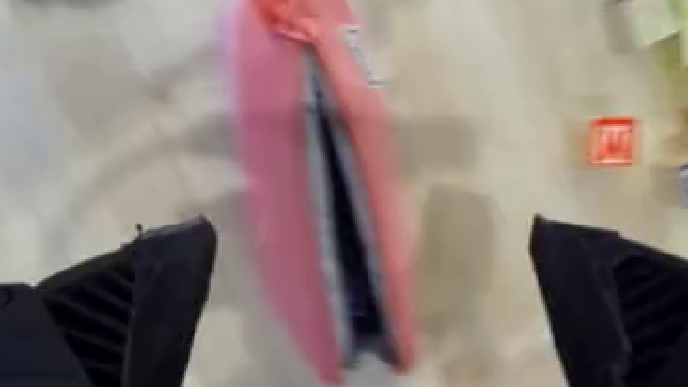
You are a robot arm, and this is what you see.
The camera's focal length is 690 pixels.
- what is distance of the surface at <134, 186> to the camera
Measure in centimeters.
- Looks like 39.9 cm.
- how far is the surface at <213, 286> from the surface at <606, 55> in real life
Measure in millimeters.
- I get 286 mm.
